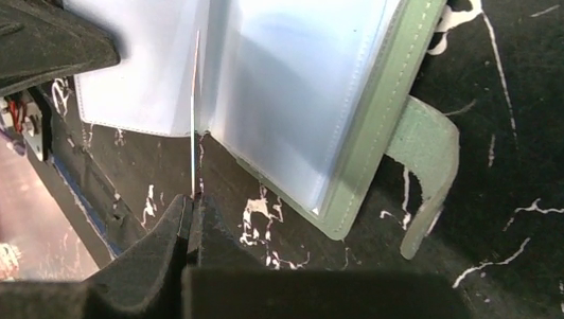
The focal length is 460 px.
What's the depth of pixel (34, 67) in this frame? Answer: Roughly 16.0 cm.
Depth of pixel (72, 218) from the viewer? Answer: Roughly 42.1 cm.
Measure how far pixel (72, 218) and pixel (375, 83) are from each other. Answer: Roughly 37.0 cm.
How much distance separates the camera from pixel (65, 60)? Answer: Roughly 16.0 cm.
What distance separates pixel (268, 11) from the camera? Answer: Roughly 15.8 cm.
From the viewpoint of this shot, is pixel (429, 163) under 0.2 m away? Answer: Yes.
